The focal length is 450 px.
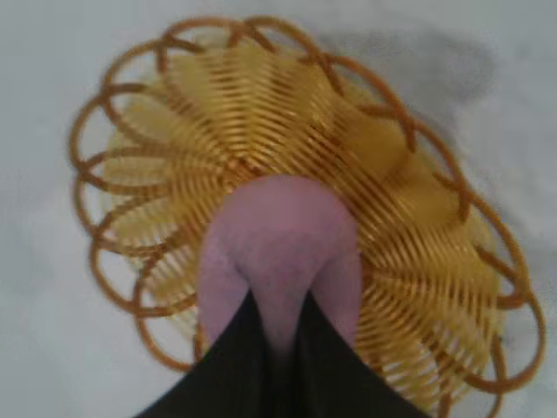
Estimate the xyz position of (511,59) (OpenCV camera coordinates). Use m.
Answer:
(0.080, -0.049, 0.157)

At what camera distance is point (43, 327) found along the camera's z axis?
9.55 inches

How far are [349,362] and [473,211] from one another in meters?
0.106

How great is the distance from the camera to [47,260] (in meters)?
0.233

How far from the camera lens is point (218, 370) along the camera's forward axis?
0.079m

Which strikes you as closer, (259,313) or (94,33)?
(259,313)

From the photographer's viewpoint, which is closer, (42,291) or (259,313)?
(259,313)

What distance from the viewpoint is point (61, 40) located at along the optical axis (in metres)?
0.205

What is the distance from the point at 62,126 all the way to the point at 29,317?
108 millimetres

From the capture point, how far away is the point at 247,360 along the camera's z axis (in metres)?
0.083

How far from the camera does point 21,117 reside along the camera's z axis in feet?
0.716

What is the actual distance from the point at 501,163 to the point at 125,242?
0.519 feet

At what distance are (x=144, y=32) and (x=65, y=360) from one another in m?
0.175

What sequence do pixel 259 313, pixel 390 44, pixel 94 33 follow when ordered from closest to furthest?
pixel 259 313 → pixel 390 44 → pixel 94 33

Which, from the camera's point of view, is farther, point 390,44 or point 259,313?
point 390,44

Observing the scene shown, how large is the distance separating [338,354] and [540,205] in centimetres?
11.5

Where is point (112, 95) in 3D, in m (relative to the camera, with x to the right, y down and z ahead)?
(-0.072, -0.044, 0.191)

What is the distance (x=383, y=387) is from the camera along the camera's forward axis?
0.074m

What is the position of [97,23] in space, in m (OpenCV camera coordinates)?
(-0.080, -0.077, 0.197)

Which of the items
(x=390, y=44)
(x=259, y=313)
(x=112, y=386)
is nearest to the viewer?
(x=259, y=313)

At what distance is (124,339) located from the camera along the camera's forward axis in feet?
0.752

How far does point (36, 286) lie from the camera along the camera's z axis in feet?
0.782

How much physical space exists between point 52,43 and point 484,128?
189mm
